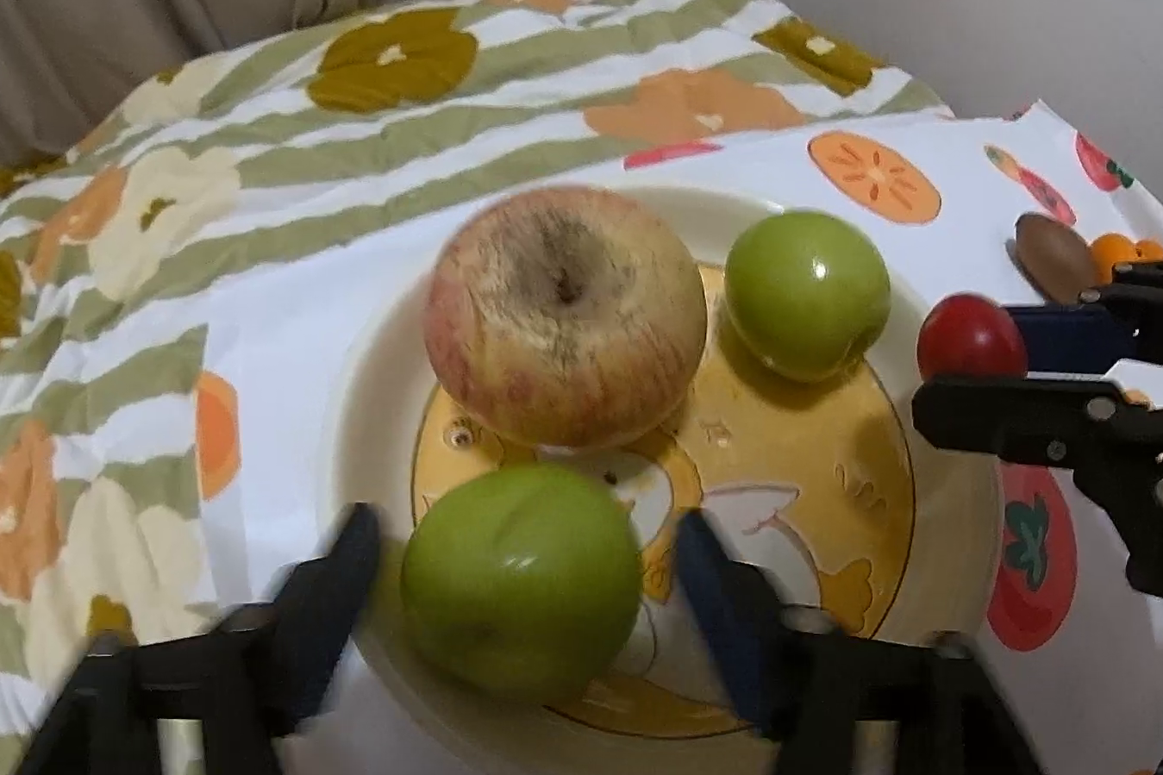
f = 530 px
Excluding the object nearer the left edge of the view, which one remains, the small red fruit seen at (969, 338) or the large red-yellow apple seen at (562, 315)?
the small red fruit
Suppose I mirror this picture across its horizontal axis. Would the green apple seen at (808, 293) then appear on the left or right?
right
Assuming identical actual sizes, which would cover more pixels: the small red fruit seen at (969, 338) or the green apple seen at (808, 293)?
the small red fruit
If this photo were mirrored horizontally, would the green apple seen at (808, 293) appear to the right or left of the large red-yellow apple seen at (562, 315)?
left
